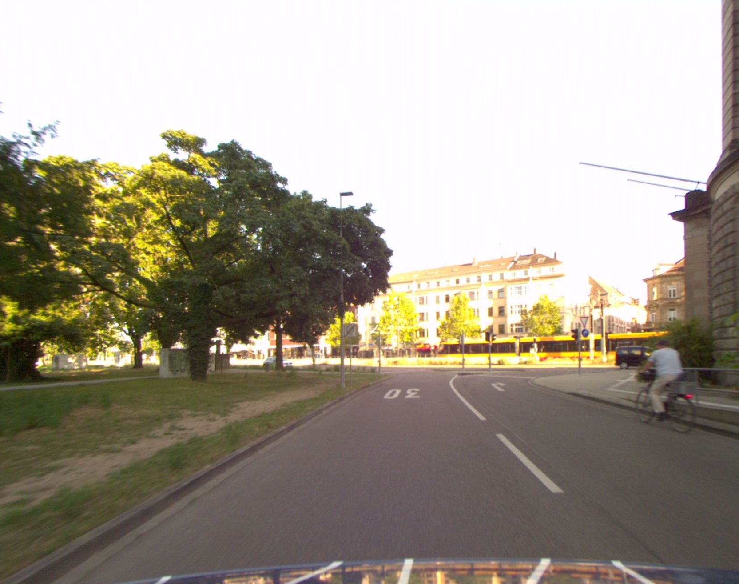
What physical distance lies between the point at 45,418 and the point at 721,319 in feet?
58.2

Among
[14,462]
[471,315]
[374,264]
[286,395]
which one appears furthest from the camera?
[471,315]

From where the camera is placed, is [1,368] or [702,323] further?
[1,368]

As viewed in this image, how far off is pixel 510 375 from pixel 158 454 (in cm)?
2386

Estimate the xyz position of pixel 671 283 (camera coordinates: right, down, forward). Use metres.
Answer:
(47.48, -1.48, 59.64)

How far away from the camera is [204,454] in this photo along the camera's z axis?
6436 mm

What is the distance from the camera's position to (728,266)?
443 inches

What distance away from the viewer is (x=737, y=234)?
36.3 feet

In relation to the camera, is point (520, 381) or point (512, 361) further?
point (512, 361)

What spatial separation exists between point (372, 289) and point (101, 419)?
1206 centimetres

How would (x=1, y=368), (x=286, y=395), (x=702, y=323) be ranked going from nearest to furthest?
1. (x=702, y=323)
2. (x=286, y=395)
3. (x=1, y=368)

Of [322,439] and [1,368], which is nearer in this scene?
[322,439]

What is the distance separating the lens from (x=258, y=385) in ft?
65.0

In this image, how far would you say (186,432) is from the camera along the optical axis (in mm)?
8515

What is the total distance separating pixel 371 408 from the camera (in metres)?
12.1

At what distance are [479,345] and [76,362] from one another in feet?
171

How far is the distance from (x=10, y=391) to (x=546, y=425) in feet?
68.3

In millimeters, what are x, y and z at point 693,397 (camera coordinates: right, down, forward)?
(5558, 1762, 6192)

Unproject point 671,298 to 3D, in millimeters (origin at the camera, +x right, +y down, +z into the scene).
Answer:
(47380, 818, 59203)

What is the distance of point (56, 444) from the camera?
24.1ft

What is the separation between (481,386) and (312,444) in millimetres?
12920

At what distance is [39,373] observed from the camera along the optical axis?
23.4 meters

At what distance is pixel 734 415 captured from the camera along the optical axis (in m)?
7.37
